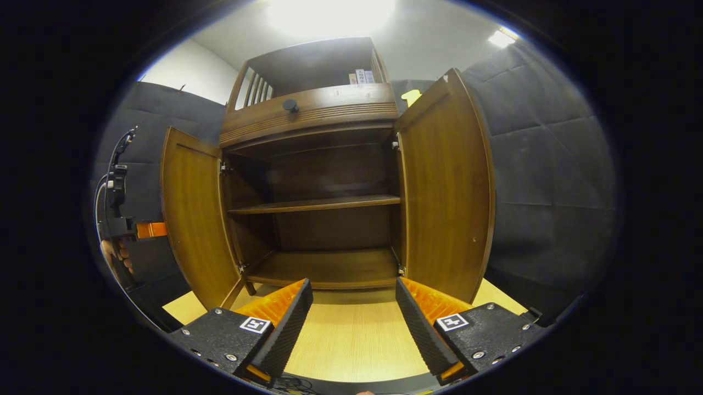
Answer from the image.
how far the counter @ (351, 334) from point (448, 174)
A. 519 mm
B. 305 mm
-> A
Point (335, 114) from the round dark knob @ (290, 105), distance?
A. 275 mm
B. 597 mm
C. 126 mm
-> C
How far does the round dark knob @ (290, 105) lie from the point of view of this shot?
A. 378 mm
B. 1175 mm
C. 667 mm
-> A
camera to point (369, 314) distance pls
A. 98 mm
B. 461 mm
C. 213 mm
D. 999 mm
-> B
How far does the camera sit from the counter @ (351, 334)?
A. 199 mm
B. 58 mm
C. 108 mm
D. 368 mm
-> D
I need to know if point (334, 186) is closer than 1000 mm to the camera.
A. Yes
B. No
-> A
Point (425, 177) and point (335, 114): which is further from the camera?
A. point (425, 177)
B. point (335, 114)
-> B
